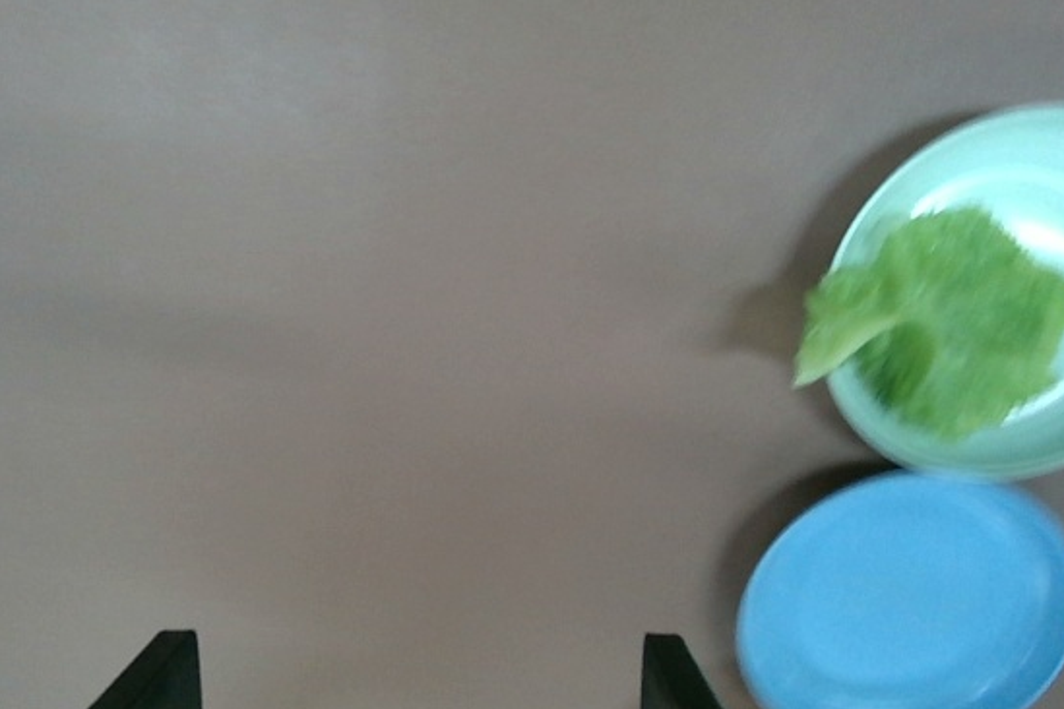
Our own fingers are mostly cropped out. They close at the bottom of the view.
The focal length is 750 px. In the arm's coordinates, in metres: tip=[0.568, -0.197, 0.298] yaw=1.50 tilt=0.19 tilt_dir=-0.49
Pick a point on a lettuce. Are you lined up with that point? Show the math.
Lettuce: at (944, 316)
Where the gripper would land: (488, 367)
Gap right in the picture ≈ 0.247 m
Gap up in the picture ≈ 0.035 m
Picture right, in the arm's axes = (cos(yaw), sin(yaw)) = (cos(1.50), sin(1.50)) = (0.071, 0.997)
Picture up, in the arm's axes = (-sin(yaw), cos(yaw)) = (-0.997, 0.071)
Move = gap right * picture right + gap up * picture up = 0.247 * (0.071, 0.997) + 0.035 * (-0.997, 0.071) = (-0.017, 0.249) m
New position = tip + move = (0.568, -0.197) + (-0.017, 0.249) = (0.551, 0.052) m
Distance to move = sqrt((-0.017)^2 + 0.249^2) = 0.250 m
Lined up (within 0.02 m)? 0.250 >= 0.02, so no
